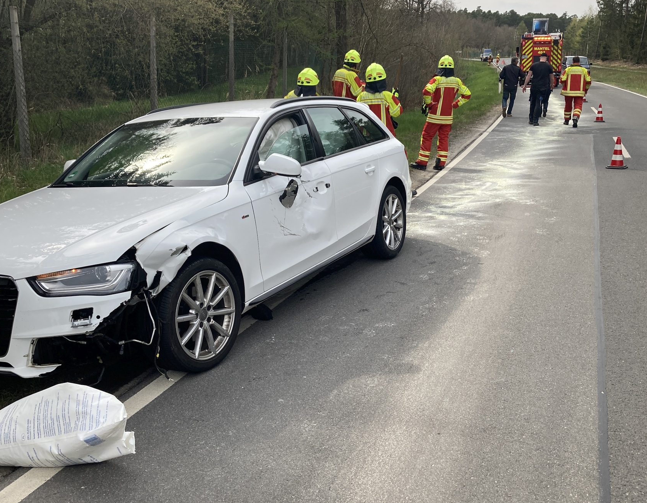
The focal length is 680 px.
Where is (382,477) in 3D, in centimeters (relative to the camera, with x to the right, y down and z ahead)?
(28, 106, 320)

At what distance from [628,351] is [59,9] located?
507 inches

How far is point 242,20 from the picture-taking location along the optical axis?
1974cm

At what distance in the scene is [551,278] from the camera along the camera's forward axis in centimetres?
619

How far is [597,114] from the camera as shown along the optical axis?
21770 mm

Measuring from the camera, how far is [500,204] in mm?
9531

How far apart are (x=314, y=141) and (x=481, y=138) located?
12630mm

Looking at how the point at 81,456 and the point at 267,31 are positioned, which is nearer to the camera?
the point at 81,456

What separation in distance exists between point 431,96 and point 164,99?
7114 mm

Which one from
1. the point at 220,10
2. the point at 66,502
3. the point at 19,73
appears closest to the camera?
the point at 66,502

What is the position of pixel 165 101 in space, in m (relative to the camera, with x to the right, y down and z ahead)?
(-3.75, -3.56, 16.30)

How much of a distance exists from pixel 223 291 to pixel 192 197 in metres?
0.64

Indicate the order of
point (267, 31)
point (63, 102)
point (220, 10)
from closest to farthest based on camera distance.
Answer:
point (63, 102)
point (220, 10)
point (267, 31)

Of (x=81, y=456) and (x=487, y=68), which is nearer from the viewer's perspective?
(x=81, y=456)

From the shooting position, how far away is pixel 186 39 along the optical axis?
654 inches

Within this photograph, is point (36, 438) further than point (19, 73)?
No

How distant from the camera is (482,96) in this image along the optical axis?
3251cm

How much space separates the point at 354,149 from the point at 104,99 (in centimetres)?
1016

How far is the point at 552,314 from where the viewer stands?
5313 millimetres

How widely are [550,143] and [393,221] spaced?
10.8m

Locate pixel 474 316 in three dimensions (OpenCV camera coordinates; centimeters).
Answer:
(118, 50, 533)

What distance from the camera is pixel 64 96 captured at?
13932 mm

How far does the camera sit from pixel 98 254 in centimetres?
373
